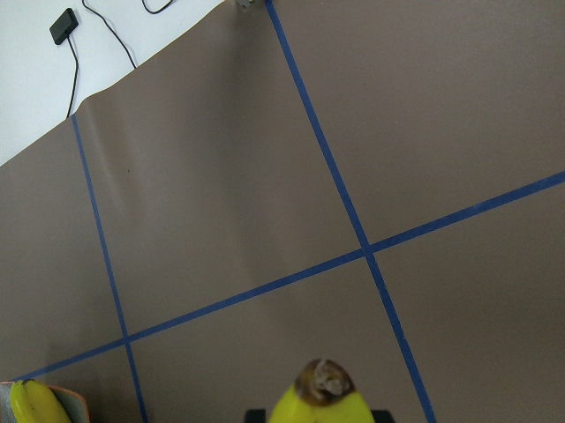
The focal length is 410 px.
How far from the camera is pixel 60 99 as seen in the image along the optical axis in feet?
2.938

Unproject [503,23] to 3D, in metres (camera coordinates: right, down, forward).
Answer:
(0.232, -0.196, 0.426)

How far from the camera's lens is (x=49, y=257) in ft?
2.340

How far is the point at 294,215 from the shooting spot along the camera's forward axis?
1.693 ft

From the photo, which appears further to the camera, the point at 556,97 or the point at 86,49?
the point at 86,49

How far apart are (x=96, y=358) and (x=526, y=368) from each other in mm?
598

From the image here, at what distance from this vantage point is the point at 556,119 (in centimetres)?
40.1

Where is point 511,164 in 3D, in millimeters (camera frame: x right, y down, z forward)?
(234, -47, 415)

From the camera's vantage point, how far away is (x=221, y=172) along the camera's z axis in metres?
0.568

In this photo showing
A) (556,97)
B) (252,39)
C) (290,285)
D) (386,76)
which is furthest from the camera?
(252,39)

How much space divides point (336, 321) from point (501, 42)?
355 millimetres

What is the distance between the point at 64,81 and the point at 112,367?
62.6 centimetres

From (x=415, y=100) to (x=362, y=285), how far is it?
21.9cm

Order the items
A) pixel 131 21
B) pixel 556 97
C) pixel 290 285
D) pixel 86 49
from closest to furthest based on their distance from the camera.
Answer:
pixel 556 97 → pixel 290 285 → pixel 131 21 → pixel 86 49

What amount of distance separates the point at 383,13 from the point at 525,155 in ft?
0.754

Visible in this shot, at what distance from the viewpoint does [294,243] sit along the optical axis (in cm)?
51.4

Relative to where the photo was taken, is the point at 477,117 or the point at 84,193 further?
the point at 84,193

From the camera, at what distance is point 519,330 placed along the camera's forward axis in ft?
1.321

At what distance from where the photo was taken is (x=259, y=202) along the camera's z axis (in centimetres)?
53.9

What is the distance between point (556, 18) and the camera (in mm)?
405

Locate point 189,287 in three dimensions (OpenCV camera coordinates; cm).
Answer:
(-13.3, 11.1, 58.0)

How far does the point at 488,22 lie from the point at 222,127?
345mm

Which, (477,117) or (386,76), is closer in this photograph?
(477,117)
